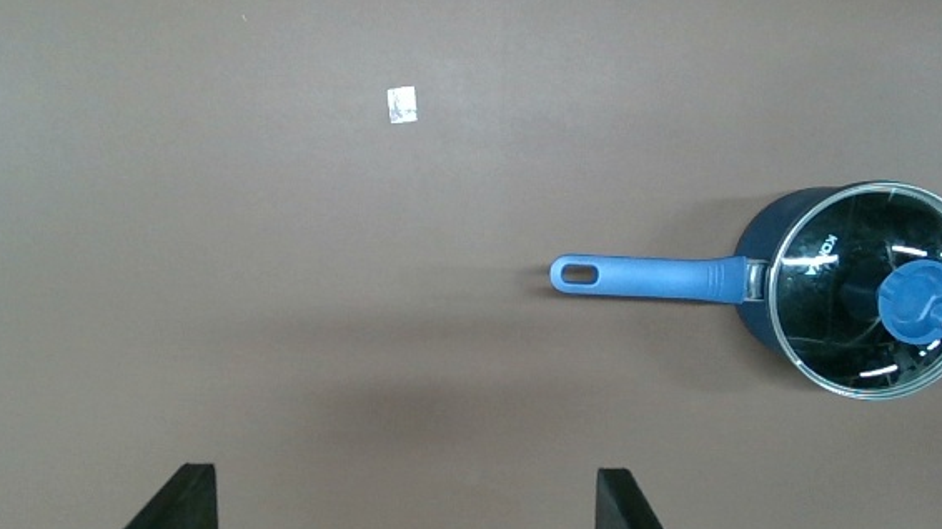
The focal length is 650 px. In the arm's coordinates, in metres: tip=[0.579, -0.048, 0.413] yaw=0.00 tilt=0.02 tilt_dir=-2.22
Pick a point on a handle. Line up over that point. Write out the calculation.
Handle: pixel (586, 275)
Going straight down, the gripper lands at: (445, 255)
Offset right in the image: about 0.113 m
Offset up in the image: about -0.008 m
Image right, in the arm's axes = (cos(yaw), sin(yaw)) = (cos(0.00), sin(0.00)) = (1.000, 0.000)
Image up, in the arm's axes = (-sin(yaw), cos(yaw)) = (0.000, 1.000)
Move = offset right * image right + offset up * image up = 0.113 * (1.000, 0.000) + (-0.008) * (0.000, 1.000) = (0.113, -0.008) m
Target = tip + move = (0.579, -0.048) + (0.113, -0.008) = (0.692, -0.056) m
Length of the move = sqrt(0.113^2 + (-0.008)^2) = 0.113 m
Lined up to begin with (within 0.02 m)? 0.113 >= 0.02, so no
